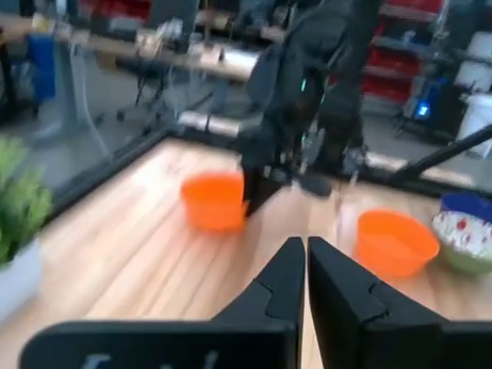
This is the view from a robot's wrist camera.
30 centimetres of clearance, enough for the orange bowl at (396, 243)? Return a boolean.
True
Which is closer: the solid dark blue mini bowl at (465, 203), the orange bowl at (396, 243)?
The orange bowl
